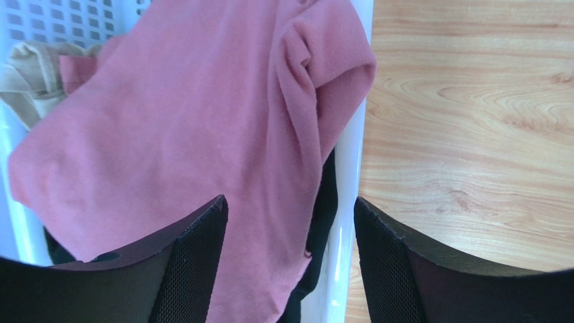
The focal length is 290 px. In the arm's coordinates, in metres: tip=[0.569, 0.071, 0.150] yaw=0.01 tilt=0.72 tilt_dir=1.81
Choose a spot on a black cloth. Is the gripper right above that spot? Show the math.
Black cloth: at (323, 222)
Where the gripper would land: (291, 198)
Gap right in the image ≈ 0.016 m
Gap up in the image ≈ -0.019 m
Image right, in the arm's axes = (cos(yaw), sin(yaw)) = (cos(0.01), sin(0.01)) = (1.000, 0.010)
Image up, in the arm's axes = (-sin(yaw), cos(yaw)) = (-0.010, 1.000)
Move = gap right × image right + gap up × image up = 0.016 × (1.000, 0.010) + (-0.019) × (-0.010, 1.000) = (0.016, -0.019) m
New position = tip + move = (0.569, 0.071) + (0.016, -0.019) = (0.585, 0.052) m
Length of the move = √(0.016² + (-0.019)²) = 0.025 m
Lined up (within 0.02 m)? 0.025 ≥ 0.02, so no
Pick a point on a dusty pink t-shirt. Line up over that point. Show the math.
Dusty pink t-shirt: at (168, 134)
Where the gripper would land: (291, 198)
Gap right in the image ≈ -0.087 m
Gap up in the image ≈ 0.029 m
Image right, in the arm's axes = (cos(yaw), sin(yaw)) = (cos(0.01), sin(0.01)) = (1.000, 0.010)
Image up, in the arm's axes = (-sin(yaw), cos(yaw)) = (-0.010, 1.000)
Move = gap right × image right + gap up × image up = -0.087 × (1.000, 0.010) + 0.029 × (-0.010, 1.000) = (-0.087, 0.028) m
New position = tip + move = (0.569, 0.071) + (-0.087, 0.028) = (0.482, 0.099) m
Length of the move = √((-0.087)² + 0.028²) = 0.091 m
Already lined up (within 0.02 m)? 0.091 ≥ 0.02, so no
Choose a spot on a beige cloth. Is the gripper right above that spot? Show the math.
Beige cloth: at (33, 74)
Where the gripper would land: (291, 198)
Gap right in the image ≈ -0.191 m
Gap up in the image ≈ 0.069 m
Image right, in the arm's axes = (cos(yaw), sin(yaw)) = (cos(0.01), sin(0.01)) = (1.000, 0.010)
Image up, in the arm's axes = (-sin(yaw), cos(yaw)) = (-0.010, 1.000)
Move = gap right × image right + gap up × image up = -0.191 × (1.000, 0.010) + 0.069 × (-0.010, 1.000) = (-0.192, 0.067) m
New position = tip + move = (0.569, 0.071) + (-0.192, 0.067) = (0.377, 0.138) m
Length of the move = √((-0.192)² + 0.067²) = 0.203 m
Lined up (within 0.02 m)? 0.203 ≥ 0.02, so no
